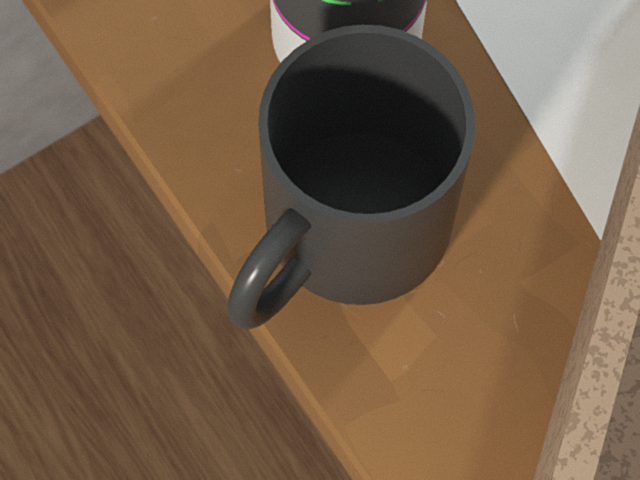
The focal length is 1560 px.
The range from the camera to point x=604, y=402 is 0.495 meters.
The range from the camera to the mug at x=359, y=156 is 0.602 meters.
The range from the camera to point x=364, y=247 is 0.526 meters.
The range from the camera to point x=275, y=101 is 0.530 meters.
